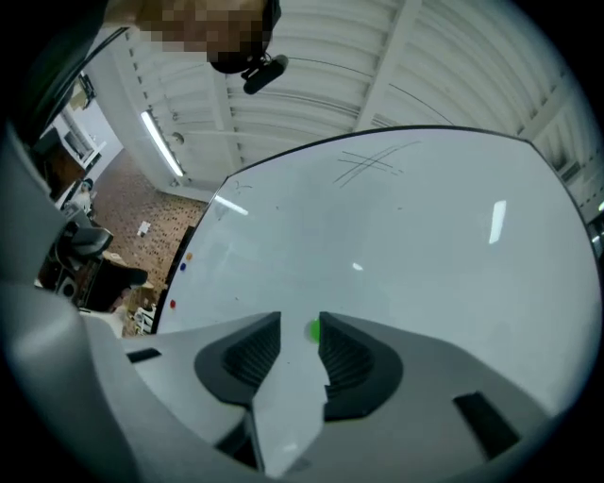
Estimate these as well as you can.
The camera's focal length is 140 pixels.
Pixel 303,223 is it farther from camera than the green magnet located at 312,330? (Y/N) Y
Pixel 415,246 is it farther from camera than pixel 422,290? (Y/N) Y
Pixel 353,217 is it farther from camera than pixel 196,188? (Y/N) N
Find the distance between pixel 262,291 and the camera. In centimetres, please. around 22 cm
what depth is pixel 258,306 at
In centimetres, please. around 21 cm
